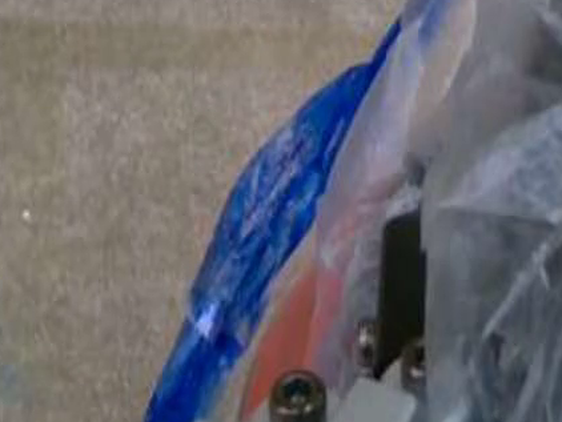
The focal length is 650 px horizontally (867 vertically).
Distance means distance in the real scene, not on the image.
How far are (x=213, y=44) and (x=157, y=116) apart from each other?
8.2 cm

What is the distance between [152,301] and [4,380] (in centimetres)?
8.6

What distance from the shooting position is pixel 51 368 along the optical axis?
0.409 m

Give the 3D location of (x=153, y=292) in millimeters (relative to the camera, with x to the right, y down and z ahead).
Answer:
(-79, 39, 445)

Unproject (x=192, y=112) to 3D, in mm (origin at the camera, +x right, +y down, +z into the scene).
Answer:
(-66, -58, 531)

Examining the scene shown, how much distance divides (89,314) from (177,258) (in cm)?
6.1

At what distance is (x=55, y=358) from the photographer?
0.412 meters

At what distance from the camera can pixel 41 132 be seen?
0.494 metres

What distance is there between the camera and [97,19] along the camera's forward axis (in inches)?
22.15

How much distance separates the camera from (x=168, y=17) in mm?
581

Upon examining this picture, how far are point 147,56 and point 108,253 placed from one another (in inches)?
5.92

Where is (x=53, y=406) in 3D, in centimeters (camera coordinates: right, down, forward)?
(-12.4, 8.2, 39.7)

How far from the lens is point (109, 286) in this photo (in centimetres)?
44.1

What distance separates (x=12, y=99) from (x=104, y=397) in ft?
0.631

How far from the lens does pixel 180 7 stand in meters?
0.589

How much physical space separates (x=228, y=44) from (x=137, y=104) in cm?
9.5

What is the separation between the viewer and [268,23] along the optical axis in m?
0.604

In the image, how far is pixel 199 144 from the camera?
51.6 cm
